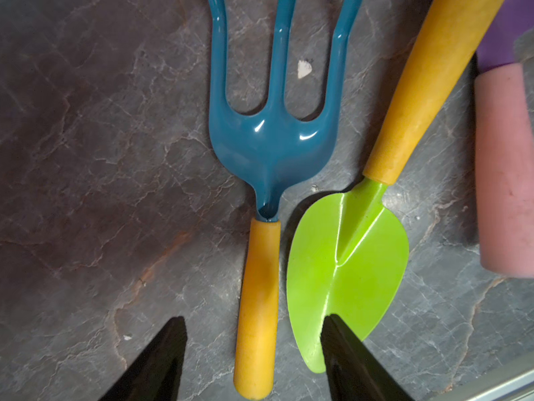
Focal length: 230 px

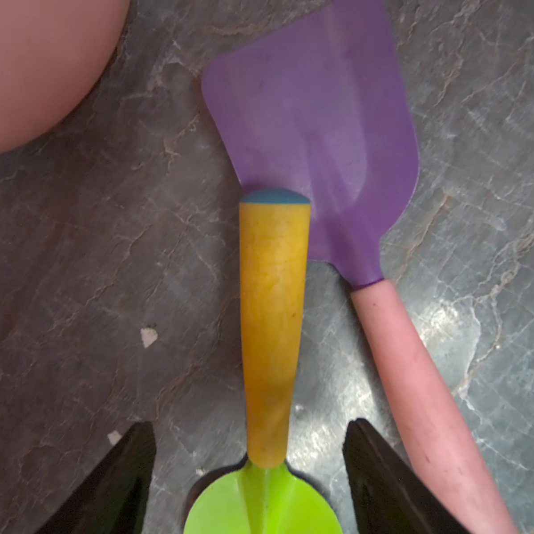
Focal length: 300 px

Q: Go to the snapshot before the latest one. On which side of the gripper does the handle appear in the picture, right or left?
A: right
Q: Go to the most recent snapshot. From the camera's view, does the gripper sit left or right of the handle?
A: left
